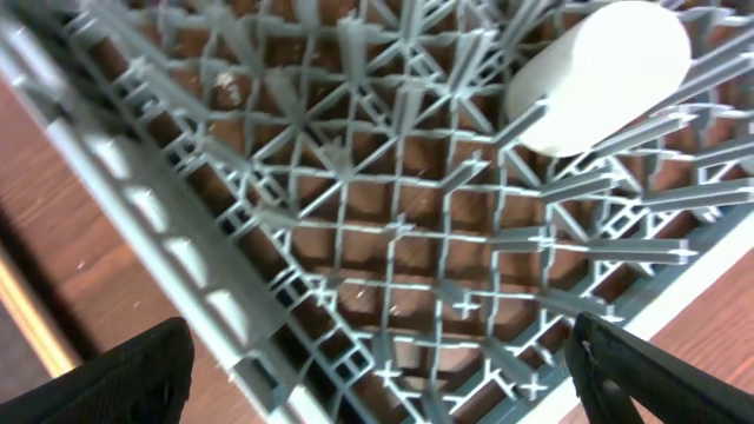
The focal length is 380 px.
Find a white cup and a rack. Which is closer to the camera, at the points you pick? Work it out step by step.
White cup: pixel (601, 75), depth ≈ 19.2 cm
Rack: pixel (389, 224), depth ≈ 28.3 cm
Depths: 19.2 < 28.3
Closer: white cup
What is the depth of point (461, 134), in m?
0.280
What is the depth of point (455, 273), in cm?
28.9
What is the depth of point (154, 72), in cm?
21.4
